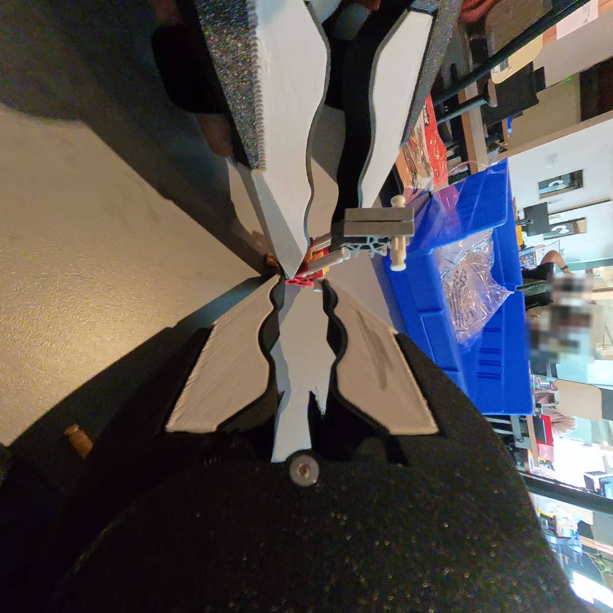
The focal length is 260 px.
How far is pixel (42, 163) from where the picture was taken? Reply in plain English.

Maybe 0.082 m.

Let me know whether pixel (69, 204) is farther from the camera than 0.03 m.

Yes

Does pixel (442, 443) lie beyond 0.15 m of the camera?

No

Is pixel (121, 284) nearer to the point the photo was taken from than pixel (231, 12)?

No

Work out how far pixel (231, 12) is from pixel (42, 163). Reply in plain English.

Estimated: 0.074 m.

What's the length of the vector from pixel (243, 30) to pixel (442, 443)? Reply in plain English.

The distance is about 0.111 m.

